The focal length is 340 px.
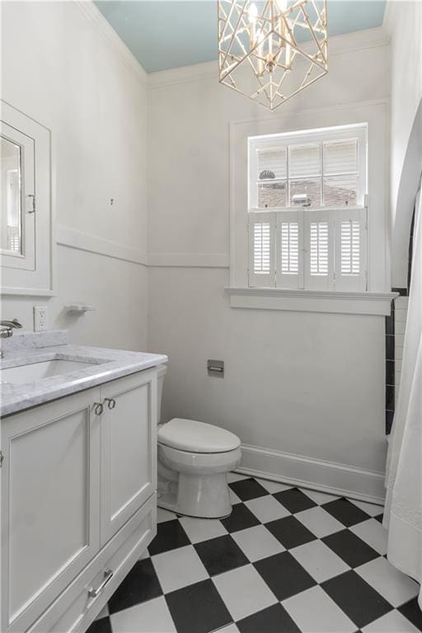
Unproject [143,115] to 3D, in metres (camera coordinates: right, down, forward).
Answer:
(-0.47, -1.40, 2.40)

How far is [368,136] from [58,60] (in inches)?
66.2

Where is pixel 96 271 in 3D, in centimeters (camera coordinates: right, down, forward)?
(-65, -25, 193)

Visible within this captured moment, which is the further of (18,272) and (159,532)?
(159,532)

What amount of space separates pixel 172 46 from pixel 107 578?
2703 millimetres

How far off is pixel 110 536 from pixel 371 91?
8.28ft

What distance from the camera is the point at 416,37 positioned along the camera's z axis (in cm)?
128

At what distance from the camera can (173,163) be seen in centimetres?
239

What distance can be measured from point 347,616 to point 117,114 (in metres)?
2.70

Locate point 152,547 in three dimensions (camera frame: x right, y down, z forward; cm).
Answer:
(-27, 106, 158)

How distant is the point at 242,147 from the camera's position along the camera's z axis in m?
2.22

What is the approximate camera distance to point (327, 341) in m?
2.09

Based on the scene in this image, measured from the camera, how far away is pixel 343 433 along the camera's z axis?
207cm

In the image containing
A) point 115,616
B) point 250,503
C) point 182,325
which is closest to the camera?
point 115,616

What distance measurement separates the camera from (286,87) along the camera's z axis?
212 centimetres

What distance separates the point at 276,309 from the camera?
7.14 feet

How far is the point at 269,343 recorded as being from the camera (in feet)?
7.26

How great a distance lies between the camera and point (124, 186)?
220cm

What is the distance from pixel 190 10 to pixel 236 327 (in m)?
1.78

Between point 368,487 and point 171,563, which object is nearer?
point 171,563

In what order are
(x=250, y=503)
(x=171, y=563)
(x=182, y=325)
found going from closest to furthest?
(x=171, y=563) < (x=250, y=503) < (x=182, y=325)

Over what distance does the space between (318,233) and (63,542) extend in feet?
6.32

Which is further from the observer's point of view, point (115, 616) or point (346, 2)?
point (346, 2)
